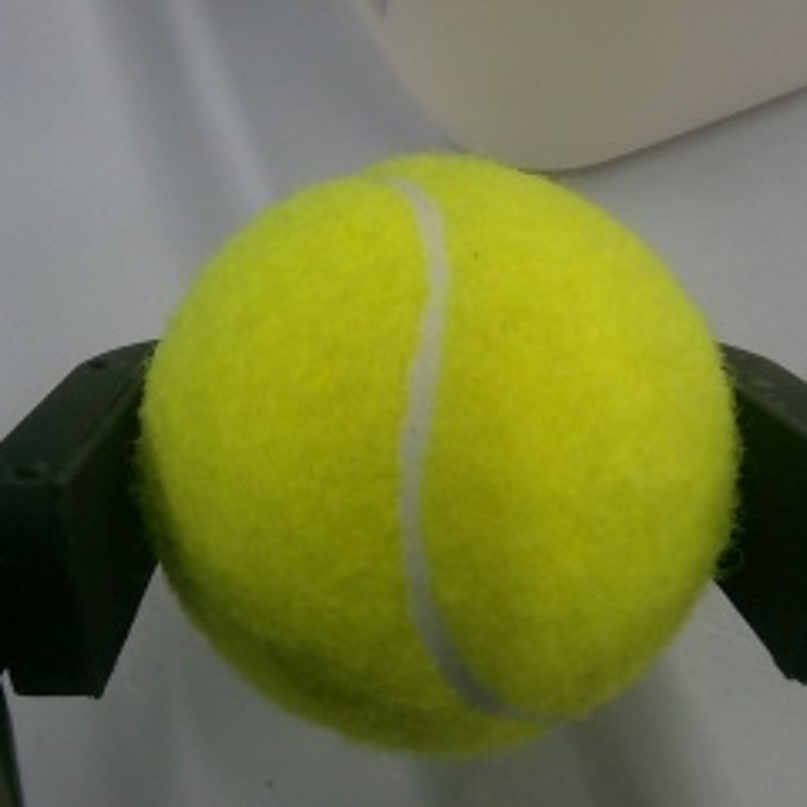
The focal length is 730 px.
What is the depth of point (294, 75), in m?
0.178
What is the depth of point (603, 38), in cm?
11.6
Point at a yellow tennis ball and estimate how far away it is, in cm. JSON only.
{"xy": [438, 448], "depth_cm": 6.5}
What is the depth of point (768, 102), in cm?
16.1
